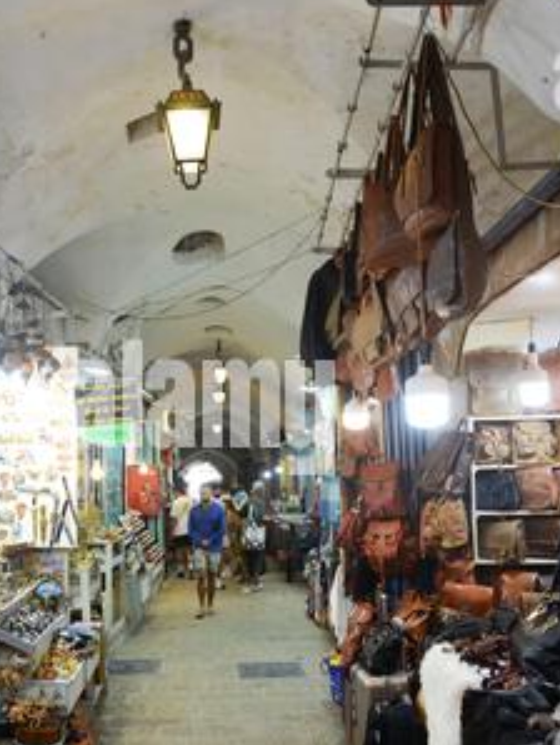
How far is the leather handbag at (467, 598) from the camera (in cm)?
539.8
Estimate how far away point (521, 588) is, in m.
5.438
